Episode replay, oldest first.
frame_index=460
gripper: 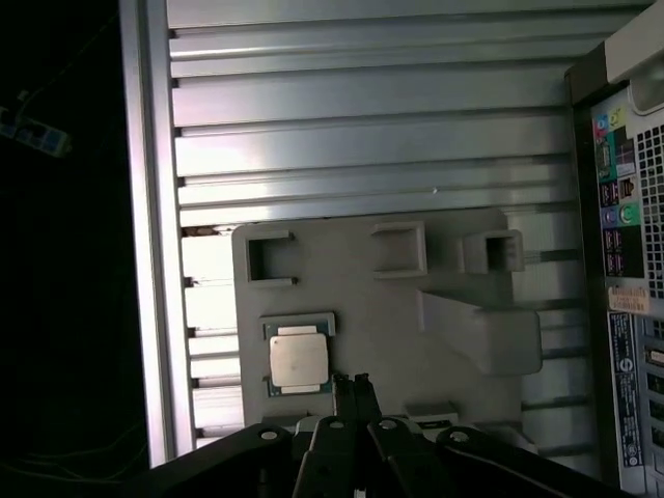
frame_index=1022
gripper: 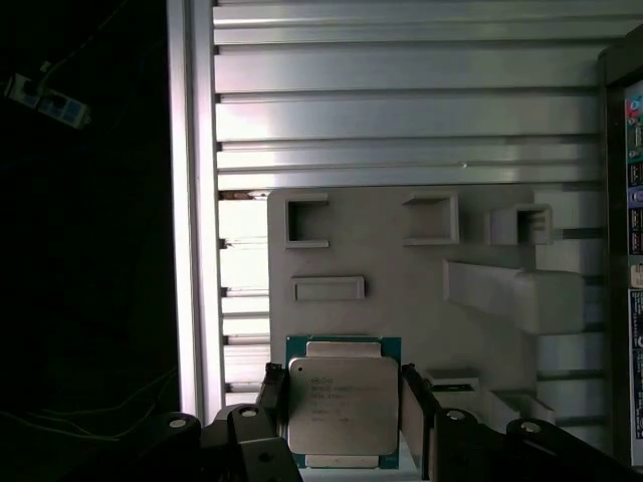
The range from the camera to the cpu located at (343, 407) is fifteen centimetres.
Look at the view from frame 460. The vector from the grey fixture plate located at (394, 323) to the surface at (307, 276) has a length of eight centimetres.
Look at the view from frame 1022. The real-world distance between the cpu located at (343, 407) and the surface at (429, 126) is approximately twenty-five centimetres.
